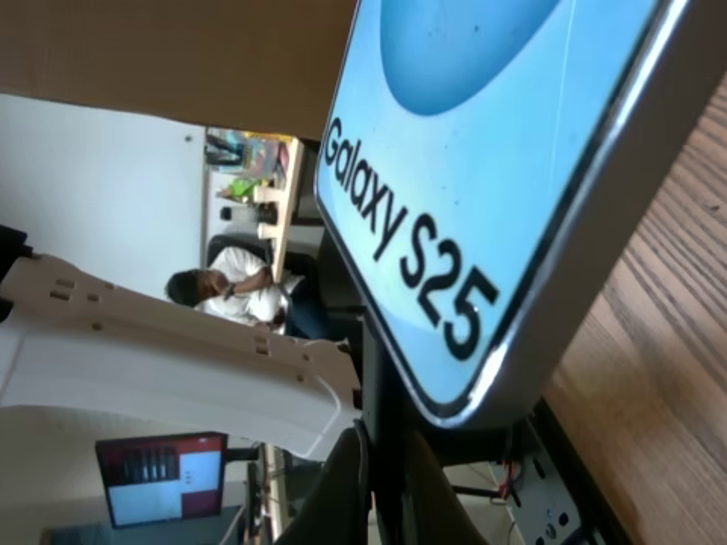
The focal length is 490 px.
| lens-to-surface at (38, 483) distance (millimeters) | 2973 |
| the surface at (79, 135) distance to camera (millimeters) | 2386 |
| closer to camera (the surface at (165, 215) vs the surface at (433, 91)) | surface at (433, 91) |
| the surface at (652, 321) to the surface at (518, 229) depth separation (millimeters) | 243 |
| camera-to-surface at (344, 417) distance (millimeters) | 291 |
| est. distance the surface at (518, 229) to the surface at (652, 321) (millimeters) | 292 |
